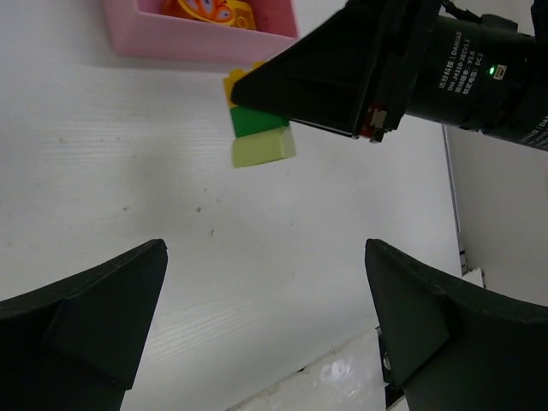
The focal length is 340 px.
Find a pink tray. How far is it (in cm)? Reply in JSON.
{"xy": [145, 33], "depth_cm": 27.4}
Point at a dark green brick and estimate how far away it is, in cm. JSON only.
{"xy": [250, 122], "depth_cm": 21.5}
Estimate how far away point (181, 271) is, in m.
0.323
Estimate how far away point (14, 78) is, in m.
0.253
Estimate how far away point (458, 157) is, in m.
0.746
